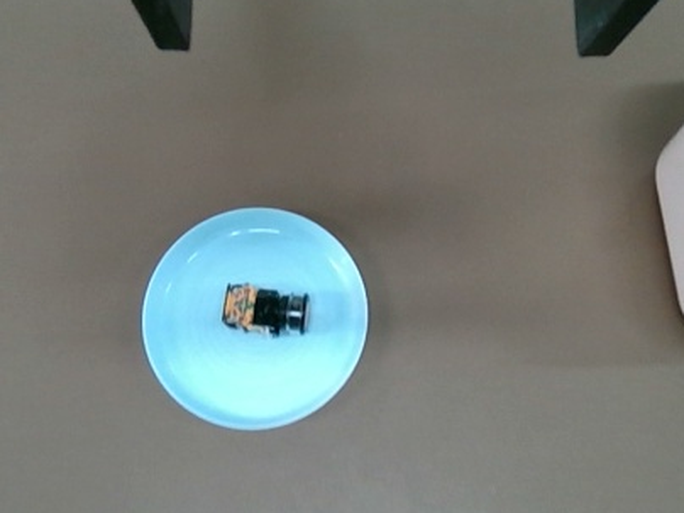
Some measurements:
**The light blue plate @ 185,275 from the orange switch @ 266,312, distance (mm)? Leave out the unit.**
85

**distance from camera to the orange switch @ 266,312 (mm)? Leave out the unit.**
524

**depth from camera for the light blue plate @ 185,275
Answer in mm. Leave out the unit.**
557

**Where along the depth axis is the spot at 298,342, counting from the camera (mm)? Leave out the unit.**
546

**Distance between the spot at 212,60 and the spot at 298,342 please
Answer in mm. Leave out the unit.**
283

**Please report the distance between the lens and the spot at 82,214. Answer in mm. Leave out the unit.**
578

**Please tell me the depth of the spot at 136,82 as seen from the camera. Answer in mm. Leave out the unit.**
616

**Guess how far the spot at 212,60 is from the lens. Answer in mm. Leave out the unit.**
624

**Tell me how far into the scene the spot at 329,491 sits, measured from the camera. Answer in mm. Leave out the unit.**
512

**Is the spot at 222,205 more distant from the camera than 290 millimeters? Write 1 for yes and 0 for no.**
1

